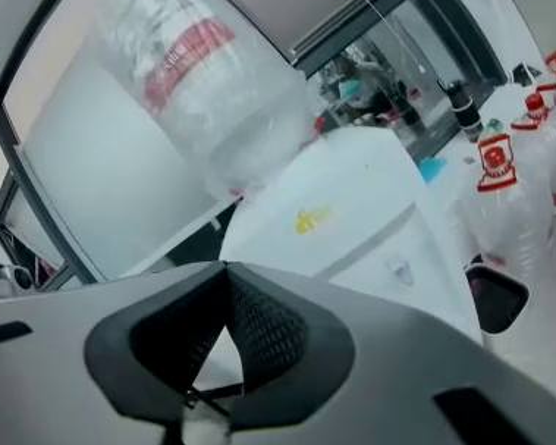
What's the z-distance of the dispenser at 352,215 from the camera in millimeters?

294 mm

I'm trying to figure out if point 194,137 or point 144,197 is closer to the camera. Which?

Point 194,137

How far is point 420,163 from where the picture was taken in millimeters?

897 mm

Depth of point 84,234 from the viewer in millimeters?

1134 mm

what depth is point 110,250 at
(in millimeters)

1176 mm

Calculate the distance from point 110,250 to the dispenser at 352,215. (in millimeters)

1443 mm

